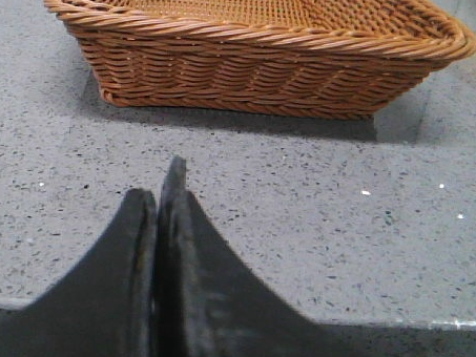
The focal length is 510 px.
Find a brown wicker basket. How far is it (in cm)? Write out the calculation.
Pixel: (248, 66)
Opposite edges: (48, 9), (472, 33)
Apparent size = √((472 − 48)² + (33 − 9)²) = 425 px
Actual size ≈ 23.2 cm
Distance = focal length × actual size ÷ apparent size = 510 × 23.2 ÷ 425 = 27.8 cm
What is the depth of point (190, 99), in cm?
31.2
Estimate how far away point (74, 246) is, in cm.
20.9
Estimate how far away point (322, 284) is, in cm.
20.1
